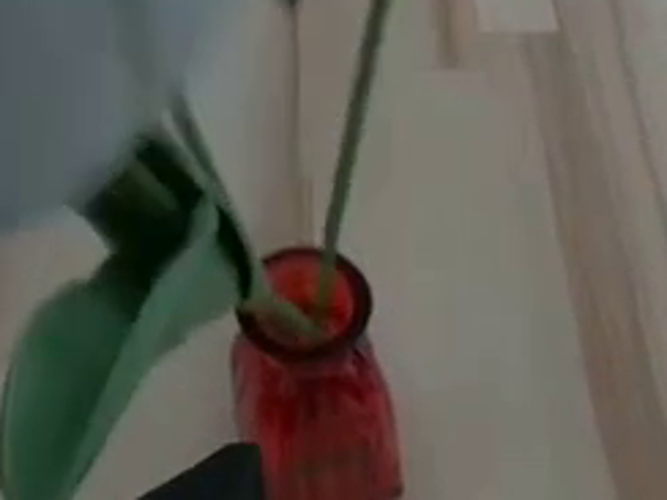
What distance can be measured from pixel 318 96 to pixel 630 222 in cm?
15.8

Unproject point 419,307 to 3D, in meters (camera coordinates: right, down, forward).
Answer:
(0.036, 0.024, 0.367)

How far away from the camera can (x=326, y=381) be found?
0.889 feet

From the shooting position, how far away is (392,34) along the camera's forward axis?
460 millimetres

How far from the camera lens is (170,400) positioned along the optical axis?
345 mm

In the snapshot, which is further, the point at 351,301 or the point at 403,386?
the point at 403,386

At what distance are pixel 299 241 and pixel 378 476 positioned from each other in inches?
4.71

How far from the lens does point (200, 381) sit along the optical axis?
35.0 centimetres

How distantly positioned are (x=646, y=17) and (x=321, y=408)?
0.306 m

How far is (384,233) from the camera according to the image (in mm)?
389

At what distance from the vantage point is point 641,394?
1.122 ft

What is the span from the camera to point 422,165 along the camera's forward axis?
41.0 centimetres

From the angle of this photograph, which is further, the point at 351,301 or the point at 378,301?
the point at 378,301

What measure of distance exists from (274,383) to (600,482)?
0.447ft

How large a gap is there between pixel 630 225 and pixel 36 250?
25.6 centimetres

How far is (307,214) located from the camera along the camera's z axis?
0.395 metres

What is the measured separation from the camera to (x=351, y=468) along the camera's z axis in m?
0.297

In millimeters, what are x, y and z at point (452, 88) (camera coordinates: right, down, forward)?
(59, -78, 437)

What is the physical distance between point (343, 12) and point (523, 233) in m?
0.160

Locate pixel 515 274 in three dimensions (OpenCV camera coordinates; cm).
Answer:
(7.8, 1.1, 37.6)
